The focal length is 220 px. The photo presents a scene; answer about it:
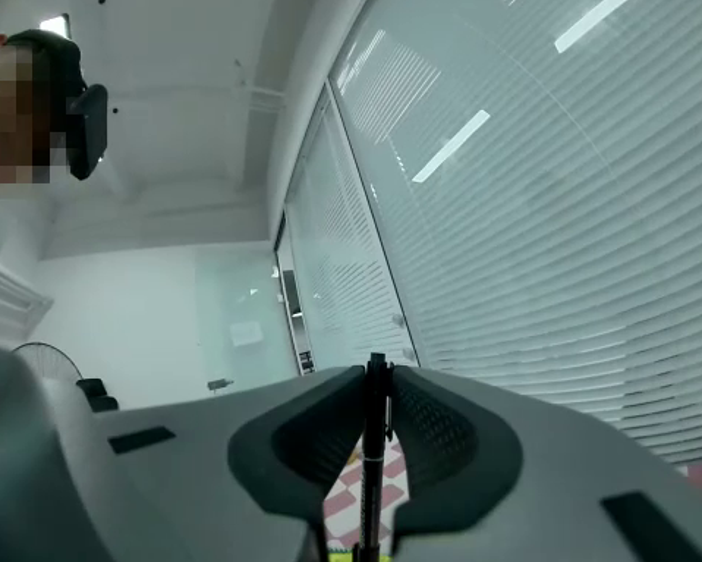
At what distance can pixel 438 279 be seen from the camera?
19.44 inches

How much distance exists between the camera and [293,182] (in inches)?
62.05

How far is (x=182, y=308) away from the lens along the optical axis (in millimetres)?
1984

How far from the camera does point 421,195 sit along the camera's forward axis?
19.74 inches

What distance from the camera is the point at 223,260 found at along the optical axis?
2.33 metres

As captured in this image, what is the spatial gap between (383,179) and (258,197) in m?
2.72

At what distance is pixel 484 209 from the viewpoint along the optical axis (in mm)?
361

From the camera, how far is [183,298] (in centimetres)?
202.3

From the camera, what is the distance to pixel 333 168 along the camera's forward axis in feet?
3.08

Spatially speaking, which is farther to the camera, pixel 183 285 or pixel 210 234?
pixel 210 234

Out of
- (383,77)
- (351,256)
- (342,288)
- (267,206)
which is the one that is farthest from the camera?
(267,206)

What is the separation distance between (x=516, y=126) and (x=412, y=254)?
0.38m

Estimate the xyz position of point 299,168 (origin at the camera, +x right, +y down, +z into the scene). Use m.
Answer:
(-0.375, -0.779, 1.431)

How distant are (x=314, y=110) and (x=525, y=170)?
120.3 cm

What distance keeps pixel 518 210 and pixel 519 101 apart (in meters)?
0.20

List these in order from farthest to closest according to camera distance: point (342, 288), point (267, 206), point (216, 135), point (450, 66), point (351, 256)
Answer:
point (267, 206) → point (216, 135) → point (342, 288) → point (351, 256) → point (450, 66)

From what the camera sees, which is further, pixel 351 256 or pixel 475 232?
pixel 351 256

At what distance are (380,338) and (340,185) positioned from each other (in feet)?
2.07

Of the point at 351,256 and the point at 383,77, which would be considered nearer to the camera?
the point at 383,77

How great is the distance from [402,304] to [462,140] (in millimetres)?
439

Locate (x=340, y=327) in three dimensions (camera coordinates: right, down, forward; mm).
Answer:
(-50, 219, 1035)

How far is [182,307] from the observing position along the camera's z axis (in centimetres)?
198.7

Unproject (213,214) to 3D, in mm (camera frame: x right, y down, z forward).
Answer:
(-1716, -775, 2486)
